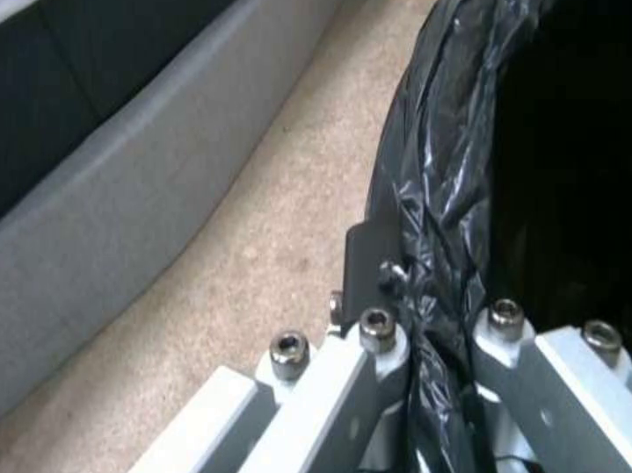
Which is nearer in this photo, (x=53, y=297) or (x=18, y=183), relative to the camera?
(x=18, y=183)

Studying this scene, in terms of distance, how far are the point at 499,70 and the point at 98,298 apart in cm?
62.7

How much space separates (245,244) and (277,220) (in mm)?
56

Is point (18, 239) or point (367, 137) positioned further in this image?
point (367, 137)

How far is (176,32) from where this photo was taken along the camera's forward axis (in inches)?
24.63

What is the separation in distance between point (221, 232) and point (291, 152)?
0.171m

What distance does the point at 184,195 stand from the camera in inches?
26.50

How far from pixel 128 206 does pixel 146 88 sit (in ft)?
0.411

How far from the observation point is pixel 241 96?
73.7 centimetres

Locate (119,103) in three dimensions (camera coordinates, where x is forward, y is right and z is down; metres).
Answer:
(0.588, -0.258, -0.133)

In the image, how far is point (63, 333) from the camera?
0.603 meters

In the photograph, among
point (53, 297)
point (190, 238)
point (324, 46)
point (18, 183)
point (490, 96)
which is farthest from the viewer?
point (324, 46)

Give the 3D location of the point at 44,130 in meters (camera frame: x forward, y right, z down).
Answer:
(0.520, -0.313, -0.093)

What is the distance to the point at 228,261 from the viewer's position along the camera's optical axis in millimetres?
662

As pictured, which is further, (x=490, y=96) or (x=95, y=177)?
(x=95, y=177)

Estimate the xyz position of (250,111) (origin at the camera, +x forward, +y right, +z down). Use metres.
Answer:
(0.769, -0.114, -0.166)

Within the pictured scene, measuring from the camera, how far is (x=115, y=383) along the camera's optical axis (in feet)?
1.926

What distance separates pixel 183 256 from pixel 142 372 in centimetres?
15.6

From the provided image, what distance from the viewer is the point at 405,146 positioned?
122 millimetres

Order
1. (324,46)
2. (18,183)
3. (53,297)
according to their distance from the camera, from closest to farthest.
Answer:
(18,183), (53,297), (324,46)

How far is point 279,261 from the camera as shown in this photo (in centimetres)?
63.3

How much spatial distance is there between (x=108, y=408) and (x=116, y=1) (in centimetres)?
38.3

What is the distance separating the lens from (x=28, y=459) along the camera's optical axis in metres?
0.554
